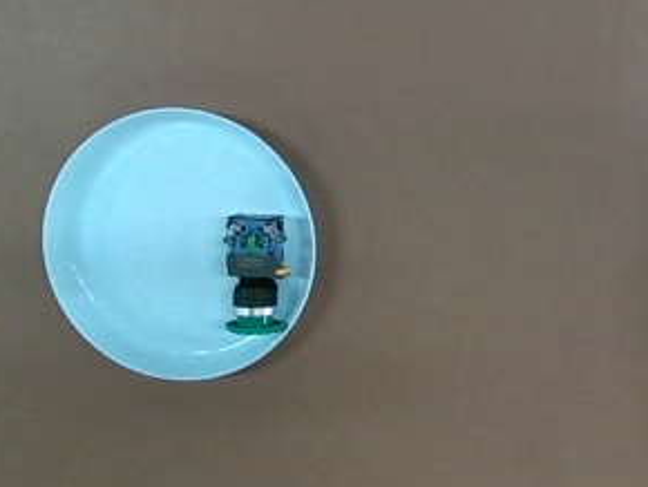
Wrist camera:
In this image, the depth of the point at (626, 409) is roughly 58 cm.
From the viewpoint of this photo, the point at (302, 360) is 62 cm away.
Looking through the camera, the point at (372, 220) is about 59 cm away.
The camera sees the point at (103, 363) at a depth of 64 cm.
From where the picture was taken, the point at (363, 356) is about 61 cm away.
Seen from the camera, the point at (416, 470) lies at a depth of 61 cm.
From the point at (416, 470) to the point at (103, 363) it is 23 cm.
